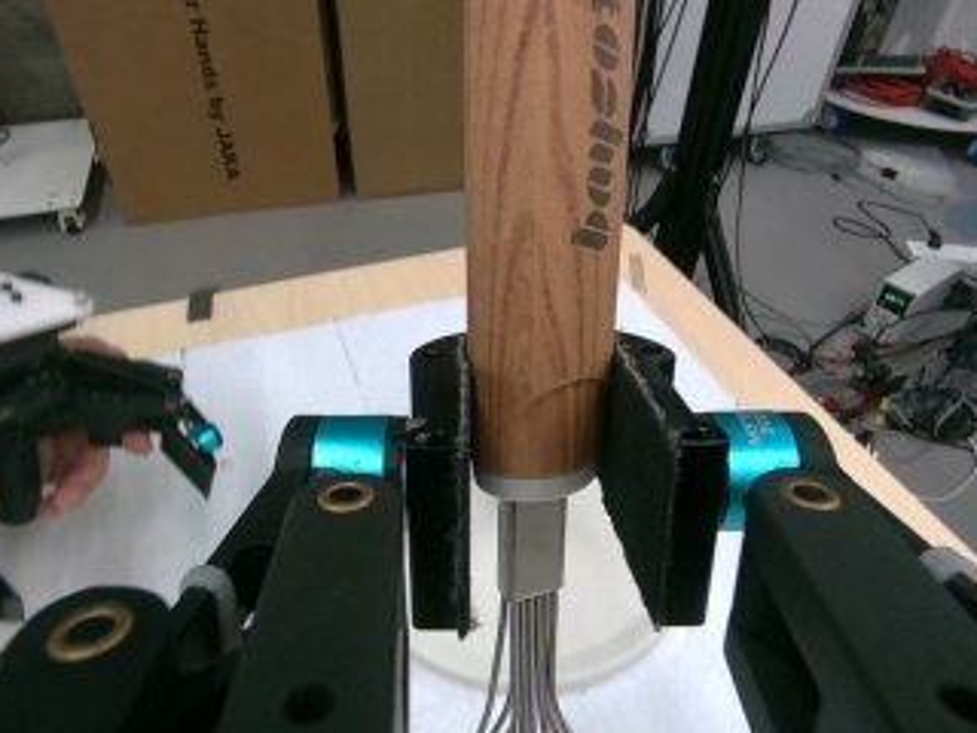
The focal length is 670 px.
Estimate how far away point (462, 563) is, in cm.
8.3
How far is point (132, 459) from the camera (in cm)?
44.8
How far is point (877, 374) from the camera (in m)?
1.485
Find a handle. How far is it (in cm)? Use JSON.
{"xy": [551, 47], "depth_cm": 8.1}
